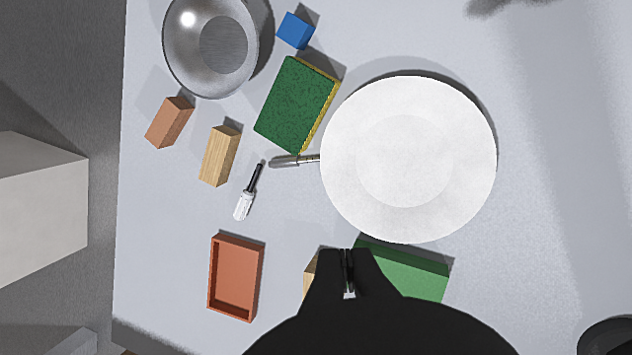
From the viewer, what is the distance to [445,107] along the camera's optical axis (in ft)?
1.236

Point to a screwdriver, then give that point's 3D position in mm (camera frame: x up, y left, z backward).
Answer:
[247, 196], at (-25, 90, -470)

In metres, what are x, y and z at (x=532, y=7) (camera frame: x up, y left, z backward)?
(0.163, -0.208, -0.342)

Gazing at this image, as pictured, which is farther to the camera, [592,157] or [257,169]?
[257,169]

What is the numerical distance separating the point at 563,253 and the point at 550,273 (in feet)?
0.088

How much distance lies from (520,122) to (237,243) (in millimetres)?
377

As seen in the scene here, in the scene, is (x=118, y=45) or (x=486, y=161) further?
(x=118, y=45)

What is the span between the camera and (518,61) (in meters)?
0.357

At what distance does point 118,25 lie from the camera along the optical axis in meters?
1.297

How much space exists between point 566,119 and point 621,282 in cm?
18.7

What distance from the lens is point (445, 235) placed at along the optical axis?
40.7 cm

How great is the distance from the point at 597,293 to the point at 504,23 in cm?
30.7

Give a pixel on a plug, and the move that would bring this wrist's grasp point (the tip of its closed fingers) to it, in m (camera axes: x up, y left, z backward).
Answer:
(290, 162), offset (0.053, 0.043, -0.297)

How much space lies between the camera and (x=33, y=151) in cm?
144.2

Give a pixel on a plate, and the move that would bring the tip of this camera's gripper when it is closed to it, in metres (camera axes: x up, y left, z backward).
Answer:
(408,160), offset (0.054, -0.094, -0.263)

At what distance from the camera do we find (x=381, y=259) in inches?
16.57

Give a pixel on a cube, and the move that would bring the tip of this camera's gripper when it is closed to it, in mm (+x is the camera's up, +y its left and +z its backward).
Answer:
[295, 32], offset (191, 34, -239)

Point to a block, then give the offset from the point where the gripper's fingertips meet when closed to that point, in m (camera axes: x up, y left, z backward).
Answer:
[410, 271], offset (-0.075, -0.098, -0.268)

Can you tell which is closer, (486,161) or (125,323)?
(486,161)

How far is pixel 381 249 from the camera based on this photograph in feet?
1.439

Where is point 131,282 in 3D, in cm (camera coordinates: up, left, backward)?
(-17.6, 30.8, -59.7)

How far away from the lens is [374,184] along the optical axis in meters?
0.428

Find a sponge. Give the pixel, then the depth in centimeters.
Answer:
[295, 105], 39.8 centimeters
